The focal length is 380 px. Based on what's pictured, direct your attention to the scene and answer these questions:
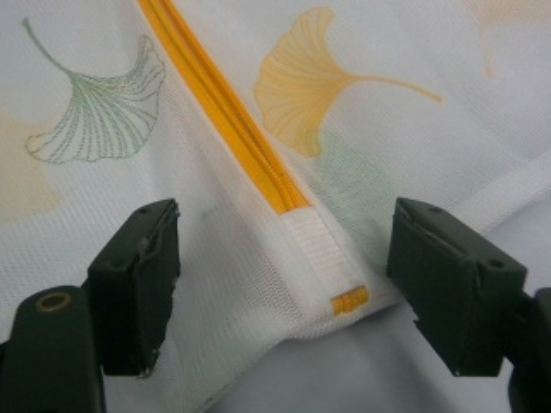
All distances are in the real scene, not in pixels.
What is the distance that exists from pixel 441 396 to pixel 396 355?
12 mm

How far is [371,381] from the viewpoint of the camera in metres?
0.09

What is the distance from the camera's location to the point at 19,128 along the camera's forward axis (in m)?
0.11

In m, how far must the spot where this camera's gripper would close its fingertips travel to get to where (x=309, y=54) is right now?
0.07

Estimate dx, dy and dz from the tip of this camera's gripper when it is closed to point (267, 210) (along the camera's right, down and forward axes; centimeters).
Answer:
(-0.4, -0.5, -2.1)

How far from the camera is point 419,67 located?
0.13 meters

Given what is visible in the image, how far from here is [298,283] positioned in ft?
0.27

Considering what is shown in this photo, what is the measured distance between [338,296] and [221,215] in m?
0.04

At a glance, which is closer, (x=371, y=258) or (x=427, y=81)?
(x=371, y=258)

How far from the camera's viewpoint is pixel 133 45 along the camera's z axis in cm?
12.4

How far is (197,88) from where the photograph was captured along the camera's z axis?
0.11 metres

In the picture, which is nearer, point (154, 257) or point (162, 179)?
point (154, 257)

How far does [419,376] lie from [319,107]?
0.08 m

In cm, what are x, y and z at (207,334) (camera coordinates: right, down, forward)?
(-1.5, 2.9, 8.4)

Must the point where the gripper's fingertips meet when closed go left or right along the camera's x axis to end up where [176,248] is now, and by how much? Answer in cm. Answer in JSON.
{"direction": "left", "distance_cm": 2.6}

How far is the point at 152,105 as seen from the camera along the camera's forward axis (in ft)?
0.36

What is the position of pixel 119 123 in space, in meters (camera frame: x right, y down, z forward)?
(-0.048, -0.026, 0.111)

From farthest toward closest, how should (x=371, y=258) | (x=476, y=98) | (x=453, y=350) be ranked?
(x=476, y=98), (x=371, y=258), (x=453, y=350)

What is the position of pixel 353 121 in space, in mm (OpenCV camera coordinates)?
(24, -27, 118)

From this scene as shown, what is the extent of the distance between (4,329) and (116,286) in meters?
0.05

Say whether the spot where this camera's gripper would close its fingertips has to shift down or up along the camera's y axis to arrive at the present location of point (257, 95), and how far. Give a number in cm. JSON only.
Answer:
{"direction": "up", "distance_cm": 4.3}

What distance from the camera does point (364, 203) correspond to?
9.9cm

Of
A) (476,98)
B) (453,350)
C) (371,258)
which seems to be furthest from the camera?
(476,98)

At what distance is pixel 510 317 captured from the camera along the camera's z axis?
0.06m

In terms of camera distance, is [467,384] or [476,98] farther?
[476,98]

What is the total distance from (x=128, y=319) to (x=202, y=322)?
25 mm
